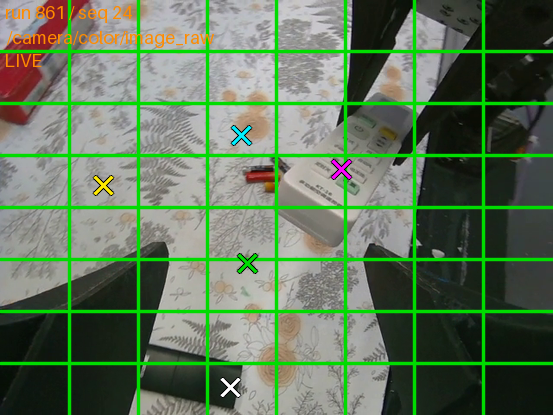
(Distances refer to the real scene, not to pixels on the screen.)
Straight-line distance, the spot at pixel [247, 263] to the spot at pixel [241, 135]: 17 cm.
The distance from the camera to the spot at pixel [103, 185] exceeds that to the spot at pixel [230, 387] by 7 cm.
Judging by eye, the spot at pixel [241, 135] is 44 cm from the camera.
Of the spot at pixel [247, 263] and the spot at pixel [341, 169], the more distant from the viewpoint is the spot at pixel [247, 263].
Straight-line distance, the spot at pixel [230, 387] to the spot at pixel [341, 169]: 26 cm.
